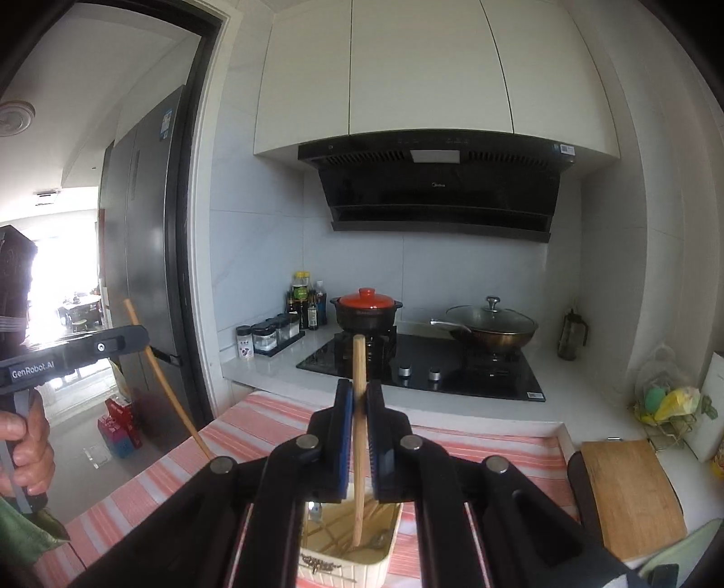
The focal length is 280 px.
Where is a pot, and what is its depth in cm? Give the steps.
Location: (368, 313)
Edges: (337, 322), (397, 301)
Size in the image = √((397 - 337)² + (322 - 301)²) = 64 px
Physical size ≈ 21.7 cm
Distance from the camera = focal length · physical size / size in the image = 280 · 21.7 / 64 = 94.9 cm
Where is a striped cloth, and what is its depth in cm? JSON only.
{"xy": [265, 419], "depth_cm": 66.0}
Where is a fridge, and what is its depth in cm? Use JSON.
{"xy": [136, 199], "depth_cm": 80.9}
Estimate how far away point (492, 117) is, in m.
0.581
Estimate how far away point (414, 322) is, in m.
1.196
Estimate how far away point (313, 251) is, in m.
1.285
